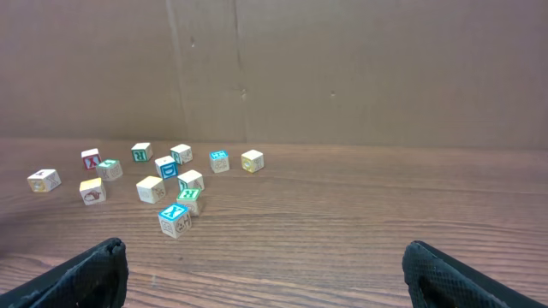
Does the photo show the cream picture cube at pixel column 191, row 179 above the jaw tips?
Yep
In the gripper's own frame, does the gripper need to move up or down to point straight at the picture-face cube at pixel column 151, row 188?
Down
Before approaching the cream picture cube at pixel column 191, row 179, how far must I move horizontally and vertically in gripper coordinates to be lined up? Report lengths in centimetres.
Left by 13.3 centimetres / down by 15.6 centimetres
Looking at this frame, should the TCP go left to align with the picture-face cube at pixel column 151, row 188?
Yep
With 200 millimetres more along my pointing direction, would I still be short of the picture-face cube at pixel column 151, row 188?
Yep
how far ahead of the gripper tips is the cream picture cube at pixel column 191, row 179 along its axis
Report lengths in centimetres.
Roughly 32.1 centimetres
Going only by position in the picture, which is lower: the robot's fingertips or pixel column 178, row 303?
Pixel column 178, row 303
